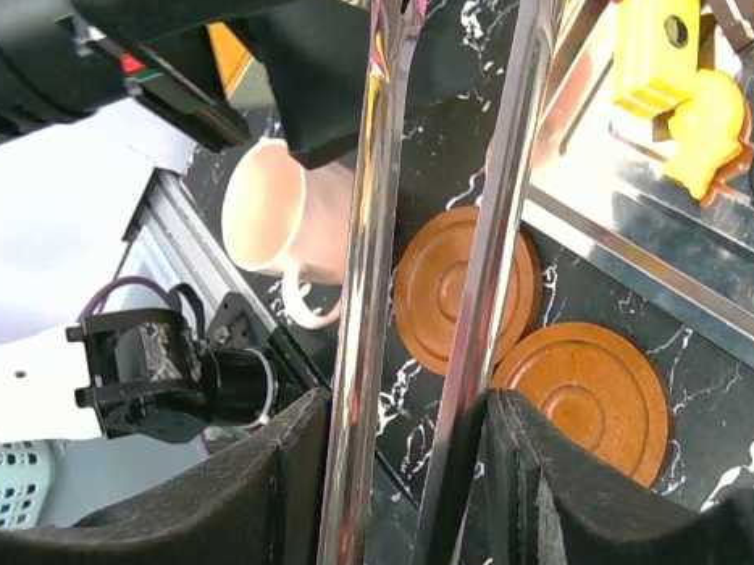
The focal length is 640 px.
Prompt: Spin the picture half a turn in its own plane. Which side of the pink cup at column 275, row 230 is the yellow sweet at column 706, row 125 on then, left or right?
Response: Left.

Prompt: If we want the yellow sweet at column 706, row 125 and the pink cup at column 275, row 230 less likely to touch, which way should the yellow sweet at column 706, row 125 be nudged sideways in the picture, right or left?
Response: Right.

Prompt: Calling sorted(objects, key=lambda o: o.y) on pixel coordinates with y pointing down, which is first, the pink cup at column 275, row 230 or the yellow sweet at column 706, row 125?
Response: The yellow sweet.

